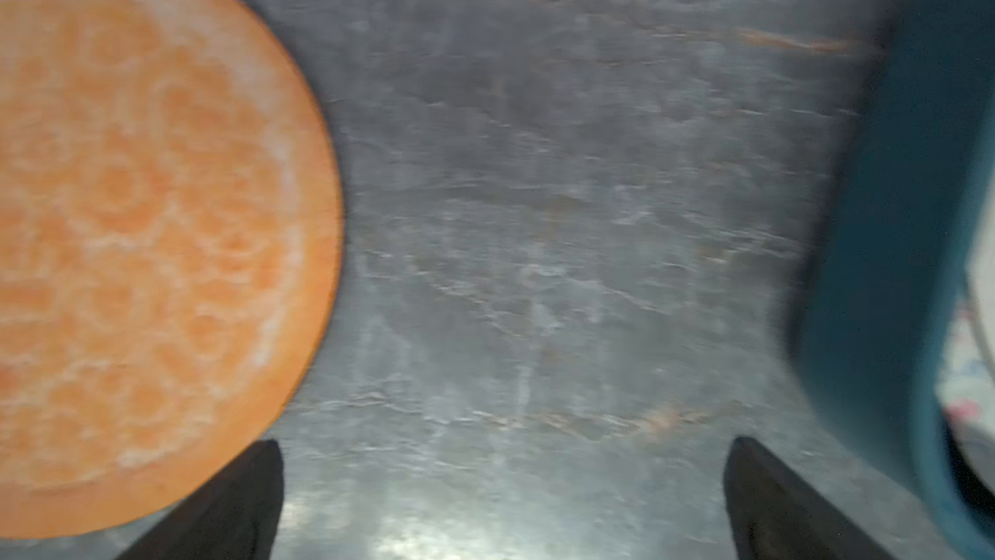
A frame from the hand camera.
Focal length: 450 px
required lateral move for the orange coaster near [96, 188]	Left
approach-axis distance from the fingertips to the orange coaster near [96, 188]	4.0 inches
Tool tip up/down in camera frame to the orange coaster near [96, 188]	Up
